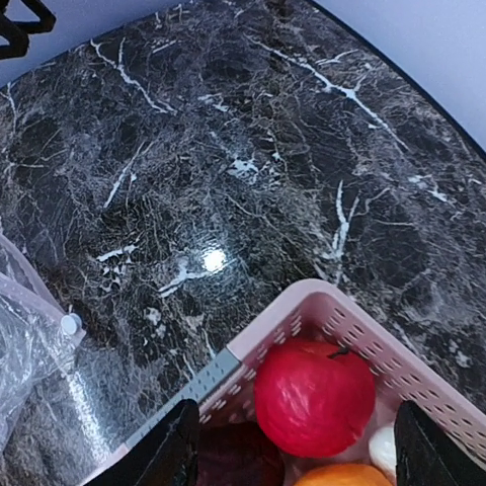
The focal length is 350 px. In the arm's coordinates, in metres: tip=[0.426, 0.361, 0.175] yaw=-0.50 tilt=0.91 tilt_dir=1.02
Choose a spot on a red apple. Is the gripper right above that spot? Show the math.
Red apple: pixel (313, 389)
Going straight down, the gripper lands at: (288, 413)
Gap right in the picture ~ 0.013 m
Gap up in the picture ~ 0.013 m
Picture right, in the arm's axes = (cos(yaw), sin(yaw)) = (cos(-0.50), sin(-0.50)) = (0.878, -0.479)
Picture up, in the arm's axes = (-sin(yaw), cos(yaw)) = (0.479, 0.878)
Move = gap right * picture right + gap up * picture up = 0.013 * (0.878, -0.479) + 0.013 * (0.479, 0.878) = (0.018, 0.005) m
New position = tip + move = (0.426, 0.361) + (0.018, 0.005) = (0.444, 0.366) m
Length of the move = sqrt(0.018**2 + 0.005**2) = 0.019 m
Lined up (within 0.02 m)? 0.019 < 0.02, so yes
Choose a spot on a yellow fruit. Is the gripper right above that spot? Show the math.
Yellow fruit: pixel (342, 473)
Going straight down, the gripper lands at: (288, 413)
Gap right in the picture ~ 0.034 m
Gap up in the picture ~ -0.039 m
Picture right, in the arm's axes = (cos(yaw), sin(yaw)) = (cos(-0.50), sin(-0.50)) = (0.878, -0.479)
Picture up, in the arm's axes = (-sin(yaw), cos(yaw)) = (0.479, 0.878)
Move = gap right * picture right + gap up * picture up = 0.034 * (0.878, -0.479) + (-0.039) * (0.479, 0.878) = (0.011, -0.051) m
New position = tip + move = (0.426, 0.361) + (0.011, -0.051) = (0.437, 0.310) m
Length of the move = sqrt(0.011**2 + (-0.051)**2) = 0.052 m
Lined up (within 0.02 m)? 0.052 >= 0.02, so no
